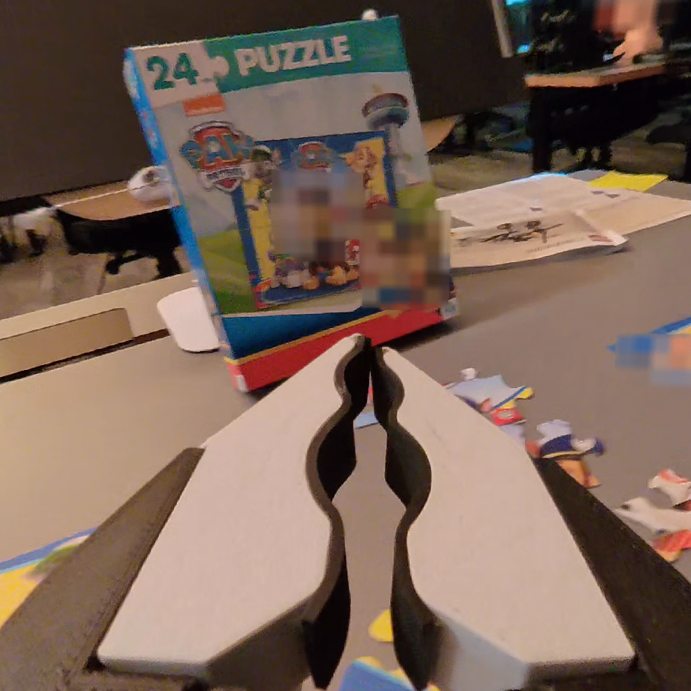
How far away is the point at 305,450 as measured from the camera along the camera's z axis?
95mm

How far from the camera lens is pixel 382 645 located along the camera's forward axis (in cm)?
21.0

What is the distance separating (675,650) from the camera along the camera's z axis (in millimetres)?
60

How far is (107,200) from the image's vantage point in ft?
1.36

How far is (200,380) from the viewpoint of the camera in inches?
17.31

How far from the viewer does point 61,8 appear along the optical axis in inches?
16.15

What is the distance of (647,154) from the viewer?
3.69 meters

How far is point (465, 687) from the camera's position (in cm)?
6.6

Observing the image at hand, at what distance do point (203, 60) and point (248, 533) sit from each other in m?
0.35

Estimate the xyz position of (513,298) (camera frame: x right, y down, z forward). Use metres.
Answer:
(0.149, -0.038, 0.488)

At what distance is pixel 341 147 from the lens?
1.318 ft

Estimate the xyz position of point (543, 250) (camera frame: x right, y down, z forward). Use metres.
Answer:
(0.200, -0.090, 0.562)

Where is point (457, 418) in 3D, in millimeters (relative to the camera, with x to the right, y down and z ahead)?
(21, 14, 103)
